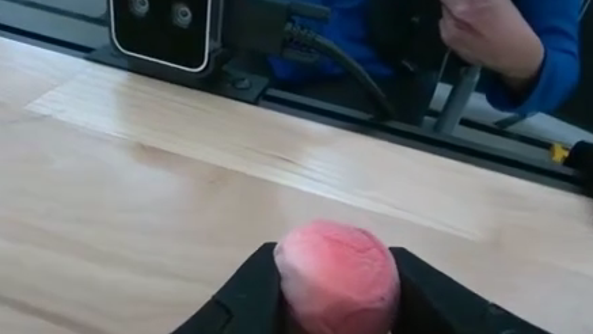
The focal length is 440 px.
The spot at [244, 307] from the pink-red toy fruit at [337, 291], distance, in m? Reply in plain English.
The straight-line distance between the spot at [244, 307] and the pink-red toy fruit at [337, 291] is 0.020m.

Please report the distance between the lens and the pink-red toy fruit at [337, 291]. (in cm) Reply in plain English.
Relative to the camera, the pink-red toy fruit at [337, 291] sits at a depth of 8.3cm.

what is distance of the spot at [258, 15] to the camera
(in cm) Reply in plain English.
The camera is separated from the spot at [258, 15] by 17.6cm.

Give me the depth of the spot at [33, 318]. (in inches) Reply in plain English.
Along the camera's viewing axis, the spot at [33, 318] is 3.8in out.

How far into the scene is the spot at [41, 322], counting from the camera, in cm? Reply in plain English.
Looking through the camera, the spot at [41, 322] is about 9.7cm away.

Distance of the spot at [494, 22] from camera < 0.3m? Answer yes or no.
no

